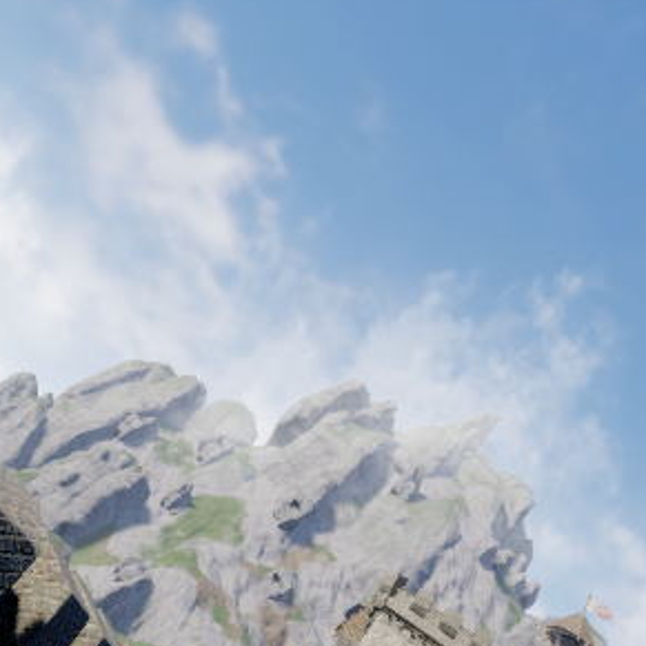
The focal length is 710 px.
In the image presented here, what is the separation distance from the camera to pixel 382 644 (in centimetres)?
6074

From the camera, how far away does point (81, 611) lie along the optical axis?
33.7 ft

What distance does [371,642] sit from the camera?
199 ft

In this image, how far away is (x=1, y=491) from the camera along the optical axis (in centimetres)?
831

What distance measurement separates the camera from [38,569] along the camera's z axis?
386 inches
